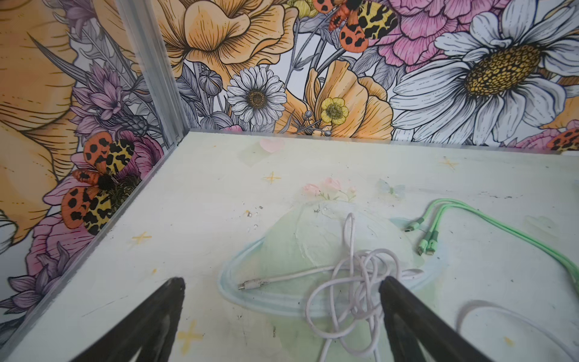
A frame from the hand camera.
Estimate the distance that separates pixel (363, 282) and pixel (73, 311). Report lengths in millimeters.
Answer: About 290 millimeters, straight-line.
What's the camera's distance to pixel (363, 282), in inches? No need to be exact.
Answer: The camera is 8 inches from pixel (363, 282).
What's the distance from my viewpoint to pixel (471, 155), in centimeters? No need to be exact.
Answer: Roughly 39 centimeters.
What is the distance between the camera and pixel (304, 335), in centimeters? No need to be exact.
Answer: Estimated at 19 centimeters.
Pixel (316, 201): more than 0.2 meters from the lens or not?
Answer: yes
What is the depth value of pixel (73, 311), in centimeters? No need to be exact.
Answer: Pixel (73, 311) sits about 20 centimeters away.
